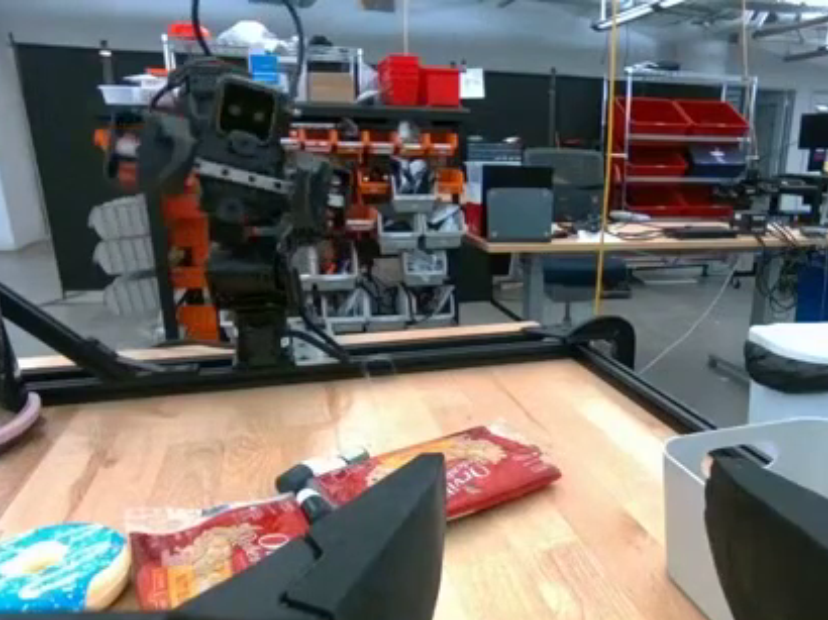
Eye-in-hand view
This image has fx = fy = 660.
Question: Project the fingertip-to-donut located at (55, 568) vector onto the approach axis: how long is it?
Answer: About 19.4 cm

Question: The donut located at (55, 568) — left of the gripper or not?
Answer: Yes

